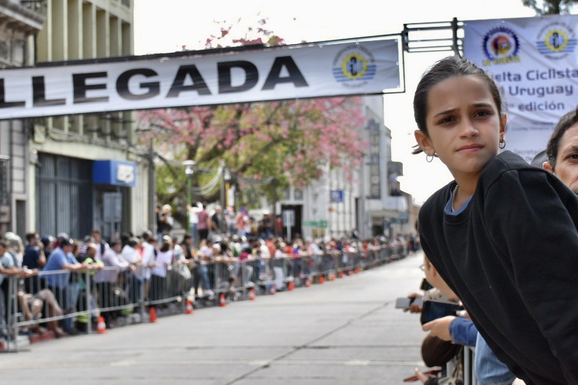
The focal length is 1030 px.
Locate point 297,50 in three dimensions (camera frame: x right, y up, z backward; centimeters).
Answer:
(12, 192, -1393)

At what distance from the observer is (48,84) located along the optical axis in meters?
14.6

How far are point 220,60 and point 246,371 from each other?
171 inches

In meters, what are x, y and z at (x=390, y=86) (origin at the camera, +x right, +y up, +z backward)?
(1.37, 1.43, -14.00)

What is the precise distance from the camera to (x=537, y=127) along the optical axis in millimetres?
13419

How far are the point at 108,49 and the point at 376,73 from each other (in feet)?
69.5

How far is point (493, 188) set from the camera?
7.73 feet

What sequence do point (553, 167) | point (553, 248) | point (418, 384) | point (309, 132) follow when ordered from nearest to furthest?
point (553, 248), point (553, 167), point (418, 384), point (309, 132)

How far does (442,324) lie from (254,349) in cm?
1020

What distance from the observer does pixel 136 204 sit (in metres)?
34.9

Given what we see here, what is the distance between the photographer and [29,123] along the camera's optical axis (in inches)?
1008

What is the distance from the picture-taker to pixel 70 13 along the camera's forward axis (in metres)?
31.1

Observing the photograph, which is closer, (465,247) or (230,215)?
(465,247)

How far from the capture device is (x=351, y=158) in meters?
43.6

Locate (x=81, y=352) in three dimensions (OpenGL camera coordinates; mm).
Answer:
(-3107, -2392, -15419)

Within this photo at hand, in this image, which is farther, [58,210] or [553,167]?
[58,210]

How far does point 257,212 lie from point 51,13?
37.3 meters

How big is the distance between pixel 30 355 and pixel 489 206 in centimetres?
1395

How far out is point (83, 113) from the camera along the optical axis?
1433 cm

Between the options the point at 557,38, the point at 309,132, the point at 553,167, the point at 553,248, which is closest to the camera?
the point at 553,248

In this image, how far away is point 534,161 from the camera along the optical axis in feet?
15.7

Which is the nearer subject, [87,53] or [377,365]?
[377,365]

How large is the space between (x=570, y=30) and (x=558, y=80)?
2.35 feet
